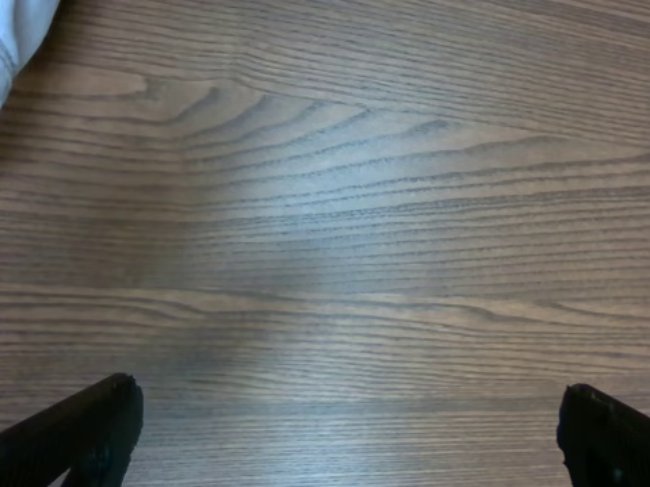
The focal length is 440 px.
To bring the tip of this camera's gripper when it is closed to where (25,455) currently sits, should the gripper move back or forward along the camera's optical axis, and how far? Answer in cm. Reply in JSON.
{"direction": "back", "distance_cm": 2.9}

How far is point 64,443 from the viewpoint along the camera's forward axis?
74mm

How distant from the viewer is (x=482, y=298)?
0.30 metres

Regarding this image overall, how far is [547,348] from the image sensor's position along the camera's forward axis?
12.50 inches

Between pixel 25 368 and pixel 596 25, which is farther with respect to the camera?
pixel 596 25

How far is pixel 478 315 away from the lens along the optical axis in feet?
1.00

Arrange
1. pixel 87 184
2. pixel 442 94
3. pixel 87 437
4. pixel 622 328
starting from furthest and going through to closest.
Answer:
pixel 622 328, pixel 442 94, pixel 87 184, pixel 87 437

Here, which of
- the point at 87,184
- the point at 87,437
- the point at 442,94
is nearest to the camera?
the point at 87,437

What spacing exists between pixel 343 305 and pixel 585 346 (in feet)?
0.64

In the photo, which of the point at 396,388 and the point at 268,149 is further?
the point at 396,388

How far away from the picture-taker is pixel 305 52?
0.27 meters

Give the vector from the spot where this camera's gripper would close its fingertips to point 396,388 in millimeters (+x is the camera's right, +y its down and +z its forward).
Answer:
(44, 66, 203)

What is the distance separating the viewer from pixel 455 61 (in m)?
0.29

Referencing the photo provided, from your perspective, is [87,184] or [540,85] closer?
[87,184]

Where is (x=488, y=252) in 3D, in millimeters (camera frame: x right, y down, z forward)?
(115, 6, 303)

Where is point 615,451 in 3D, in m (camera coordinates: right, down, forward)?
(0.051, 0.036, 0.073)

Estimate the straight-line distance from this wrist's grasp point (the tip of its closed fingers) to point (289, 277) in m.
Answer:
0.19

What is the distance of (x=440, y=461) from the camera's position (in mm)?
309

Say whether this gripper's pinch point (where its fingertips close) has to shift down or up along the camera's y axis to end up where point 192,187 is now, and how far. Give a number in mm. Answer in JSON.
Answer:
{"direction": "up", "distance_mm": 67}

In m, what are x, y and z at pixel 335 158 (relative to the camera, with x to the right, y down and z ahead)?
(0.007, -0.053, 0.279)

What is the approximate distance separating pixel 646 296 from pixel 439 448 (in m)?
0.20

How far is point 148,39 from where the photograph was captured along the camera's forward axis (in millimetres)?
255

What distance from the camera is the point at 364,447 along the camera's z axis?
11.72 inches

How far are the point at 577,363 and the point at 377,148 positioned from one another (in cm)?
22.5

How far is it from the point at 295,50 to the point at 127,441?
0.24m

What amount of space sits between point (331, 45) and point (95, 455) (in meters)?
0.25

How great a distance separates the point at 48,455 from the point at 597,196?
1.164ft
